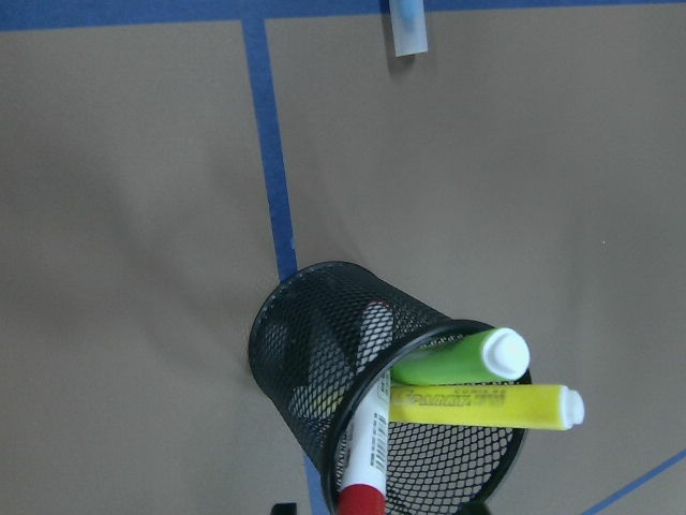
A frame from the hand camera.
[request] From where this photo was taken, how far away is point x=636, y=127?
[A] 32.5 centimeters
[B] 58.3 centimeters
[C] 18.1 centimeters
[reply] A
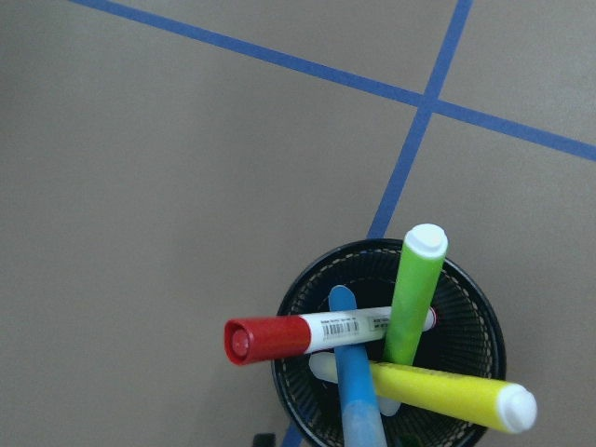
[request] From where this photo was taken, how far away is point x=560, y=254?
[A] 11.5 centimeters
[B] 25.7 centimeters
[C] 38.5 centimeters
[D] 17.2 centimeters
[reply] B
